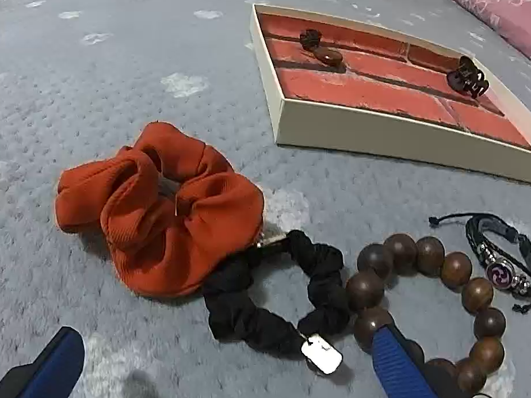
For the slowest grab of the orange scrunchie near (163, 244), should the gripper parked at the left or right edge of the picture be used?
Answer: right
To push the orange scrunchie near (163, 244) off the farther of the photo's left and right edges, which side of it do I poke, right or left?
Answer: left
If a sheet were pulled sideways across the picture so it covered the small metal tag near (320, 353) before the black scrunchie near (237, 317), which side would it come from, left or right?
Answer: right
